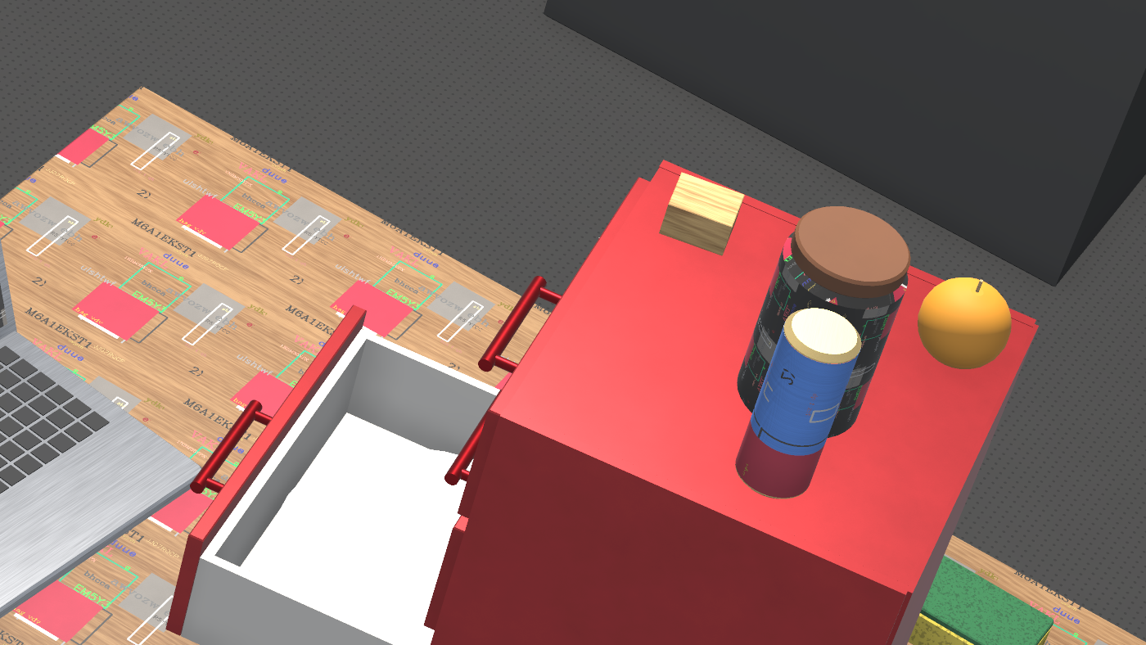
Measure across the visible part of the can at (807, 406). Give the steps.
True size: about 5.2 cm
Opposite edges: (761, 390), (834, 416)
Size in the image = sqrt((834 - 761)^2 + (416 - 390)^2) = 77 px
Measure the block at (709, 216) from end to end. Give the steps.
True size: about 4.9 cm
Opposite edges: (669, 202), (733, 225)
Size in the image = sqrt((733 - 669)^2 + (225 - 202)^2) = 68 px
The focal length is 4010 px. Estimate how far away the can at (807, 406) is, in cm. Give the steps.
Depth = focal length * true size / size in the image = 4010 * 5.2 / 77 = 270.8 cm
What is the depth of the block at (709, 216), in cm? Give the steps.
Depth = focal length * true size / size in the image = 4010 * 4.9 / 68 = 289.0 cm
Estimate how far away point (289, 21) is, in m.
4.688
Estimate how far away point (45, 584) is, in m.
2.980
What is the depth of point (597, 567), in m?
2.761
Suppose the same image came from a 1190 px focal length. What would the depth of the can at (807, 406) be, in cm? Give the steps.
Depth = focal length * true size / size in the image = 1190 * 5.2 / 77 = 80.4 cm
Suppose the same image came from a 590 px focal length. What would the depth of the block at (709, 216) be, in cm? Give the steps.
Depth = focal length * true size / size in the image = 590 * 4.9 / 68 = 42.5 cm
